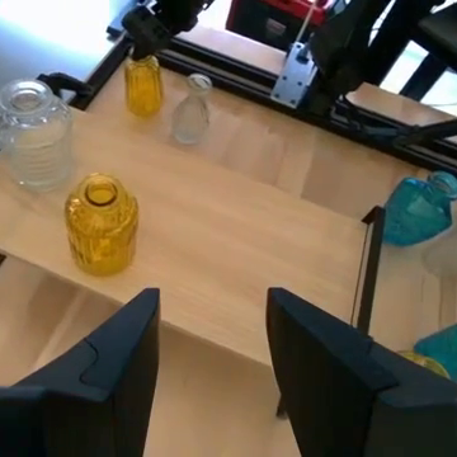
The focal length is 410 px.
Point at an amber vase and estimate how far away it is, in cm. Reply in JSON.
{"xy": [100, 205], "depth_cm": 32.1}
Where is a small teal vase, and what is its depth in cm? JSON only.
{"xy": [419, 202], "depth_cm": 55.4}
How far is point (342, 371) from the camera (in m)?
0.067
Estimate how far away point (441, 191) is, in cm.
53.9
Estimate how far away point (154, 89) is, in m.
0.653
